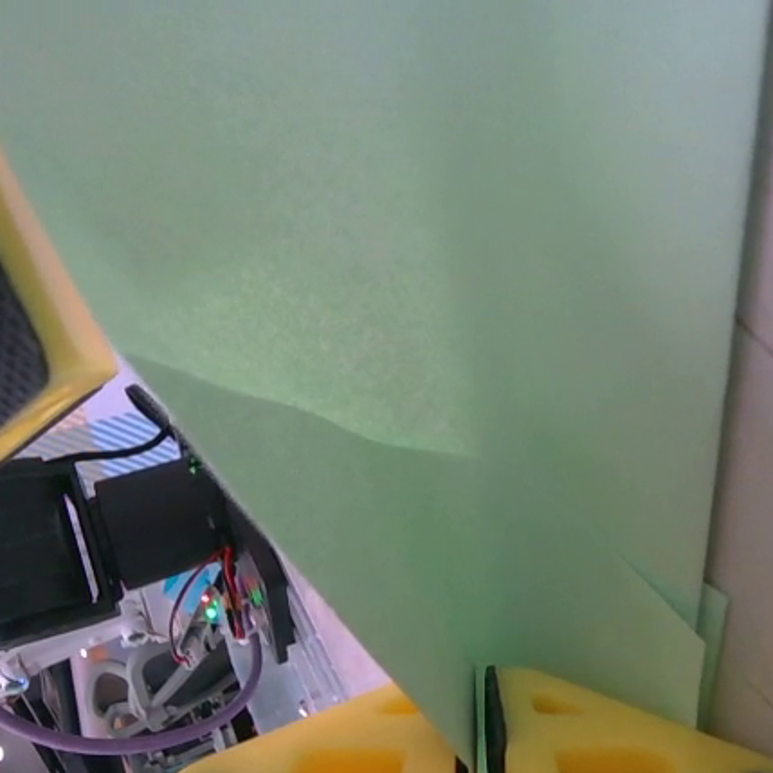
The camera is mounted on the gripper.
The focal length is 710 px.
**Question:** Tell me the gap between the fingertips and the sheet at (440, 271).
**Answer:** 5.9 centimetres

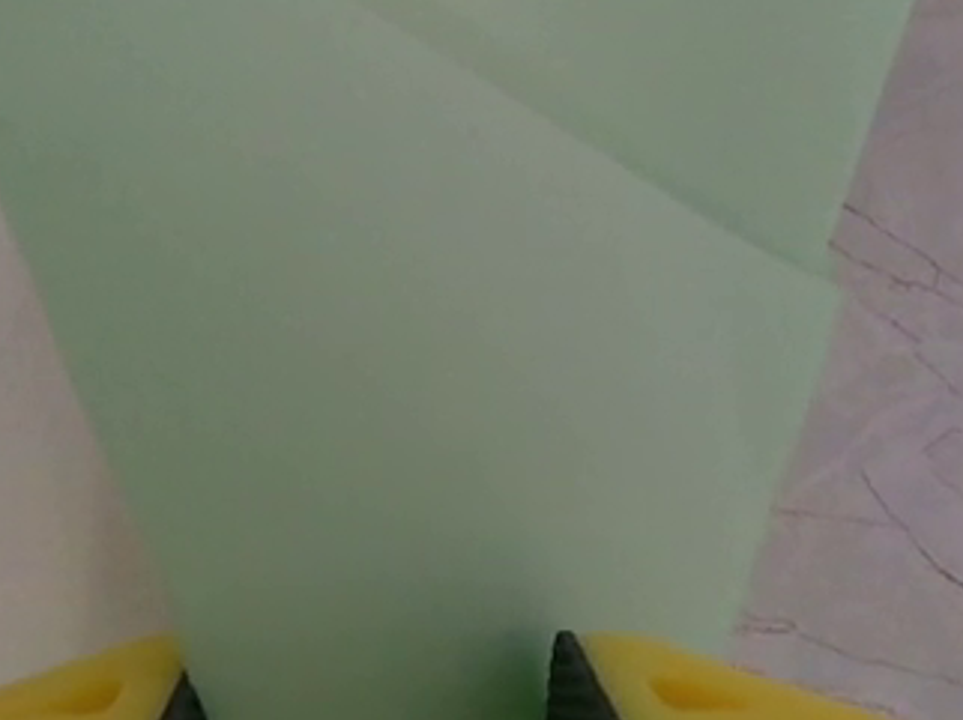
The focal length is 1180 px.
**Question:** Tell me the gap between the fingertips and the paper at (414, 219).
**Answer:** 4.6 centimetres

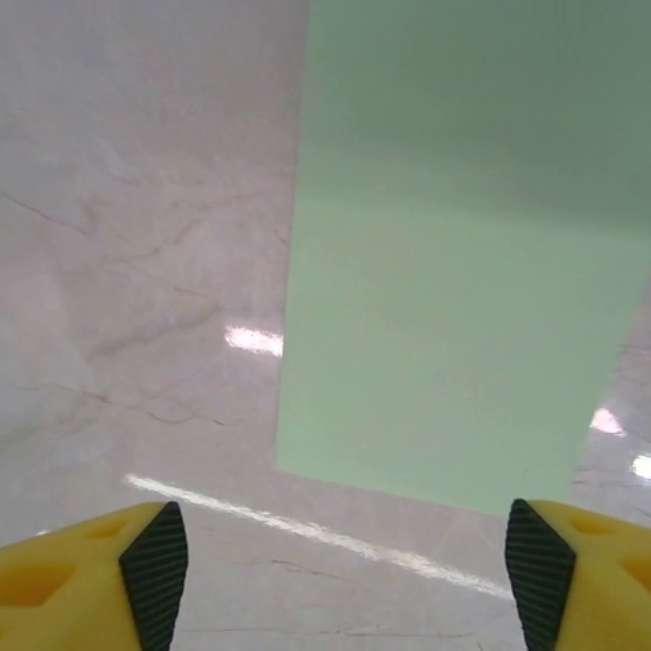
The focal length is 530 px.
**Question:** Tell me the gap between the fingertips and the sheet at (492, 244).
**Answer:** 9.4 centimetres

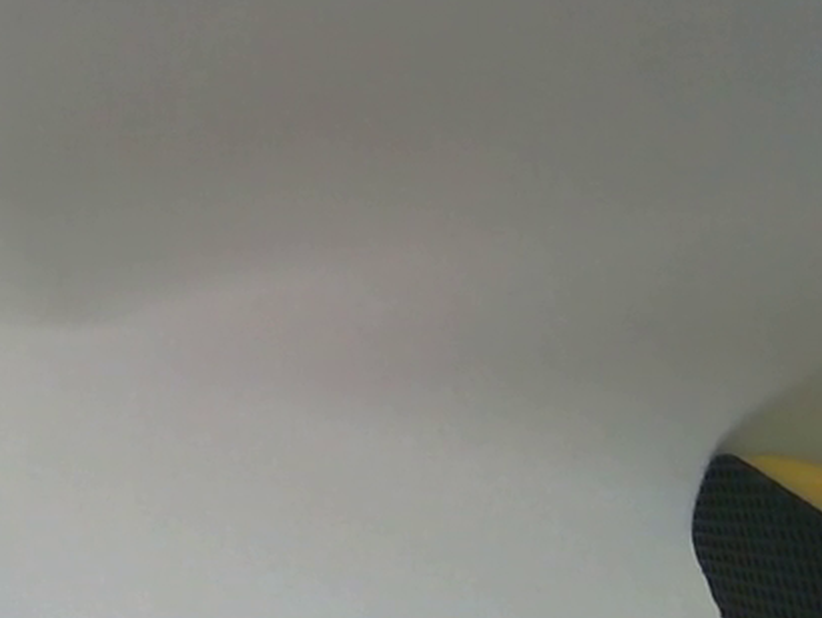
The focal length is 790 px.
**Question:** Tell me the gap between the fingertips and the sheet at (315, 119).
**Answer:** 4.4 centimetres

